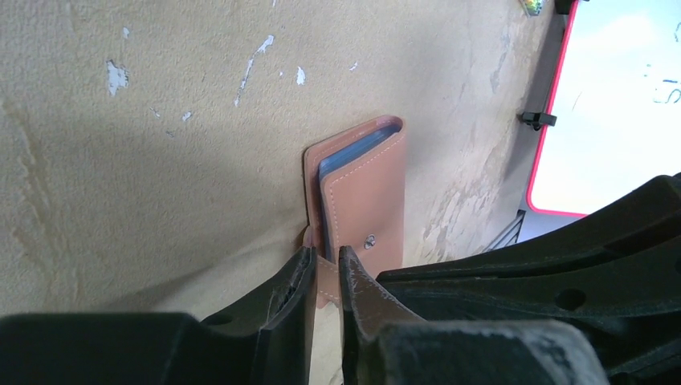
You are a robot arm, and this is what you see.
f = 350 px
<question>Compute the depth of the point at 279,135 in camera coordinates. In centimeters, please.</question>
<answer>14.8 centimeters.</answer>
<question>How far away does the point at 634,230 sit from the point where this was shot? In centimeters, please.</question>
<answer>11.5 centimeters.</answer>
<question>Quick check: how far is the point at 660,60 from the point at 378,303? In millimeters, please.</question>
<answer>596 millimeters.</answer>
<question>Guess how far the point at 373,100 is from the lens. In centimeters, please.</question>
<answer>19.3 centimeters.</answer>
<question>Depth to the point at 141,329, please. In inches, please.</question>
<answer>1.3 inches.</answer>
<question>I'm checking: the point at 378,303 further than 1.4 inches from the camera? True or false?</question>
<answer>True.</answer>
